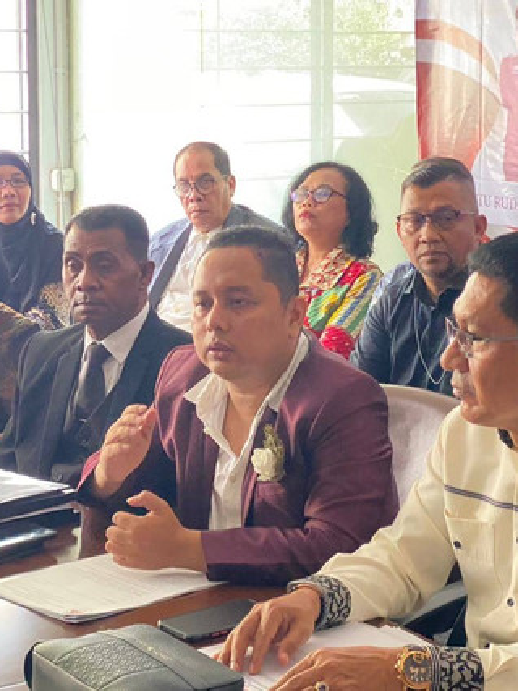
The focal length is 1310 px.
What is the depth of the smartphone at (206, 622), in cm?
172.6
